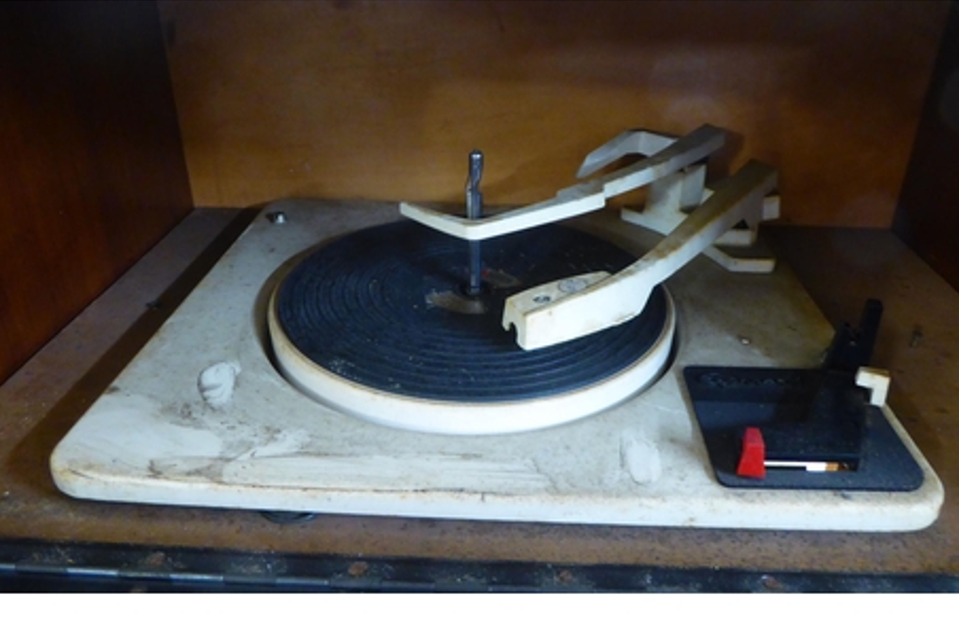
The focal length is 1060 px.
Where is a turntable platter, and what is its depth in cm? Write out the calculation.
Pixel: (448, 335)
Edges: (270, 319), (669, 348)
Size in pixels = √((669 − 270)² + (348 − 319)²) = 400 px
Actual size ≈ 19.0 cm
Depth = focal length × actual size / size in pixels = 1060 × 19.0 / 400 = 50.4 cm
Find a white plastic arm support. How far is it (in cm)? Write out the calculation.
Pixel: (588, 189)
Edges: (410, 219), (724, 134)
Size in pixels = √((724 − 410)² + (219 − 134)²) = 325 px
Actual size ≈ 17.4 cm
Depth = focal length × actual size / size in pixels = 1060 × 17.4 / 325 = 56.8 cm
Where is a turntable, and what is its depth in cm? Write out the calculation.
Pixel: (516, 367)
Edges: (121, 374), (879, 374)
Size in pixels = 879 − 121 = 758 px
Actual size ≈ 34.6 cm
Depth = focal length × actual size / size in pixels = 1060 × 34.6 / 758 = 48.4 cm
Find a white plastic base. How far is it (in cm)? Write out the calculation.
Pixel: (376, 469)
Edges: (96, 405), (911, 444)
Size in pixels = √((911 − 96)² + (444 − 405)²) = 816 px
Actual size ≈ 34.9 cm
Depth = focal length × actual size / size in pixels = 1060 × 34.9 / 816 = 45.3 cm
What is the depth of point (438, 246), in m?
0.604
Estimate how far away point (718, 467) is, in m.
0.442
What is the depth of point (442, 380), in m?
0.475
